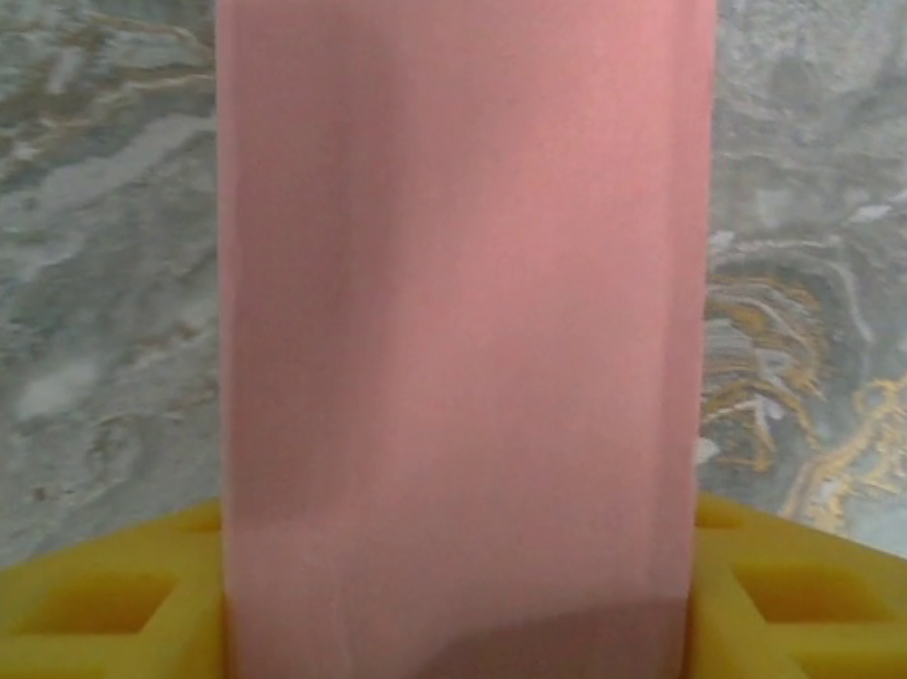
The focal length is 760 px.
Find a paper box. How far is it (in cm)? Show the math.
Position in the image: (461, 167)
Edges: (219, 243), (706, 243)
Apparent span = 706 - 219 = 487 px
Real span ≈ 4.2 cm
Depth = focal length · real span / apparent span = 760 · 4.2 / 487 = 6.6 cm
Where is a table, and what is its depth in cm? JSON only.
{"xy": [892, 167], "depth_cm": 17.3}
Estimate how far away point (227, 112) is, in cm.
6.3
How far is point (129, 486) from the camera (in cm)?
22.4
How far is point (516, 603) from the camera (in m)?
0.066
